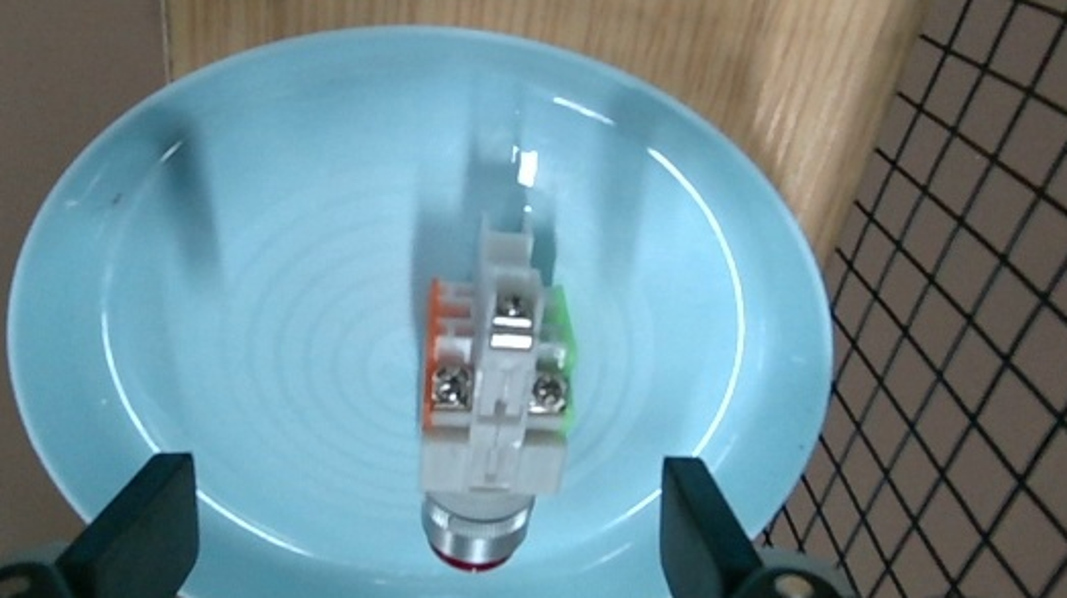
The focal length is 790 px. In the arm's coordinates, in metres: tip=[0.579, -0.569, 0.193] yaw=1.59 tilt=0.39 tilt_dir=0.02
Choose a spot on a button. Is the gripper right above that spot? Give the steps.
Button: pixel (487, 407)
Where the gripper would land: (429, 492)
Gap right in the image ≈ 0.012 m
Gap up in the image ≈ 0.024 m
Image right, in the arm's axes = (cos(yaw), sin(yaw)) = (cos(1.59), sin(1.59)) = (-0.019, 1.000)
Image up, in the arm's axes = (-sin(yaw), cos(yaw)) = (-1.000, -0.019)
Move = gap right · image right + gap up · image up = 0.012 · (-0.019, 1.000) + 0.024 · (-1.000, -0.019) = (-0.024, 0.012) m
Goal = tip + move = (0.579, -0.569) + (-0.024, 0.012) = (0.555, -0.557) m
Length of the move = √((-0.024)² + 0.012²) = 0.027 m
Lined up (within 0.02 m)? 0.027 ≥ 0.02, so no
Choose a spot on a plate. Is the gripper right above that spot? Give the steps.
Plate: pixel (229, 316)
Where the gripper would land: (429, 492)
Gap right in the image ≈ -0.050 m
Gap up in the image ≈ 0.019 m
Image right, in the arm's axes = (cos(yaw), sin(yaw)) = (cos(1.59), sin(1.59)) = (-0.019, 1.000)
Image up, in the arm's axes = (-sin(yaw), cos(yaw)) = (-1.000, -0.019)
Move = gap right · image right + gap up · image up = -0.050 · (-0.019, 1.000) + 0.019 · (-1.000, -0.019) = (-0.018, -0.050) m
Goal = tip + move = (0.579, -0.569) + (-0.018, -0.050) = (0.561, -0.619) m
Length of the move = √((-0.018)² + (-0.050)²) = 0.053 m
Lined up (within 0.02 m)? 0.053 ≥ 0.02, so no
